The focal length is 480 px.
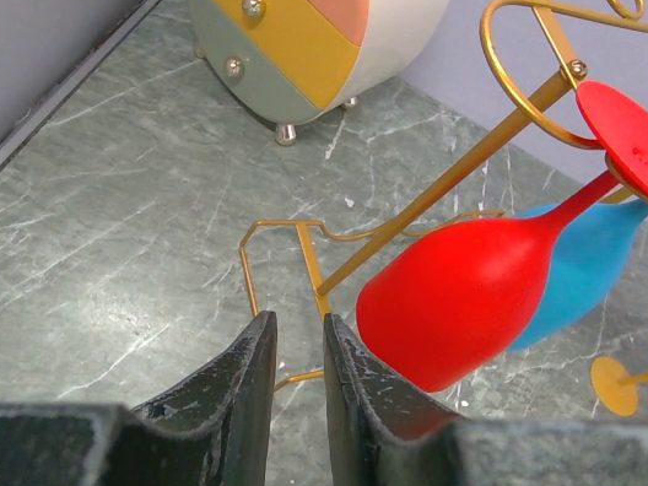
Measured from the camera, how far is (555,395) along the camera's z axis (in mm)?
558

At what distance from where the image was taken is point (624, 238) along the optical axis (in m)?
0.273

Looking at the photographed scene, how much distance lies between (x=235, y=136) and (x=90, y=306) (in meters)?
0.255

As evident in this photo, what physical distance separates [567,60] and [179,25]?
527 mm

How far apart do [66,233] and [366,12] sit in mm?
328

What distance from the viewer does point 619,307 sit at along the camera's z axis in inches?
26.91

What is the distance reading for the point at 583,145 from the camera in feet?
0.624

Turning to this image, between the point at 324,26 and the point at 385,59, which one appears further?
the point at 385,59

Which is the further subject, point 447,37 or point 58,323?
point 447,37

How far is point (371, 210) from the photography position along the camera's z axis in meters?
0.586

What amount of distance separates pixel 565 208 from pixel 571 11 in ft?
0.317

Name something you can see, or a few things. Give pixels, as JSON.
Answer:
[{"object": "red glass", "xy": [465, 300]}]

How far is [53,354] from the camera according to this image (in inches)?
14.74

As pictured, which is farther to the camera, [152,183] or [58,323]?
[152,183]

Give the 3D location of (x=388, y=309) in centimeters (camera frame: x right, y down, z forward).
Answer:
(3.6, 3.8, 27.2)

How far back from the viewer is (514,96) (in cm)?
18.6

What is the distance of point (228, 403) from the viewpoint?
3.09 inches

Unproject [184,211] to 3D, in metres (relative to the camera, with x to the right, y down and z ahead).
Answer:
(-0.141, -0.032, 0.484)
